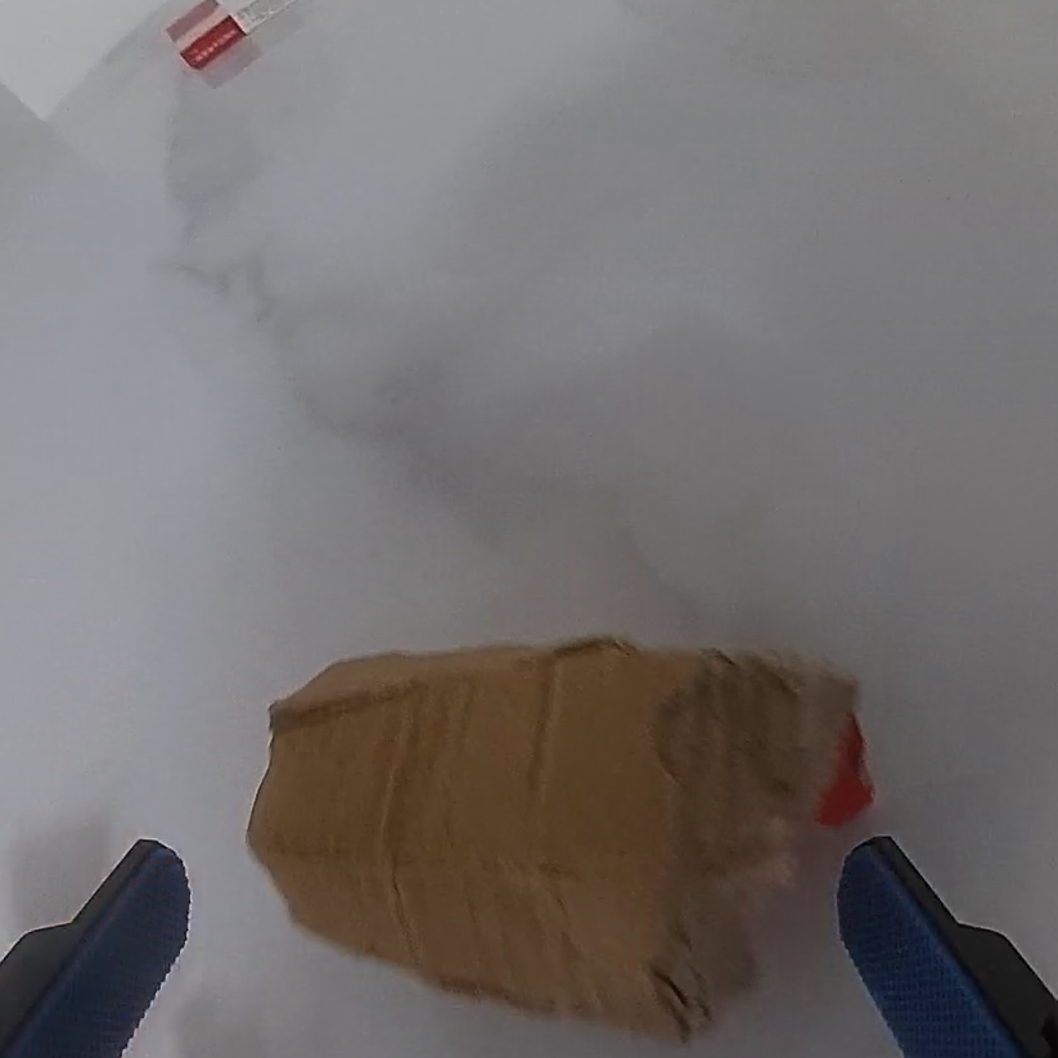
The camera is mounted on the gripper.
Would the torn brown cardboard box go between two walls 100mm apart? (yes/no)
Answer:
yes
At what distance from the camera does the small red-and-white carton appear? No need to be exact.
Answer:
355mm
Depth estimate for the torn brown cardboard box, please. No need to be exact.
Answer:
107mm
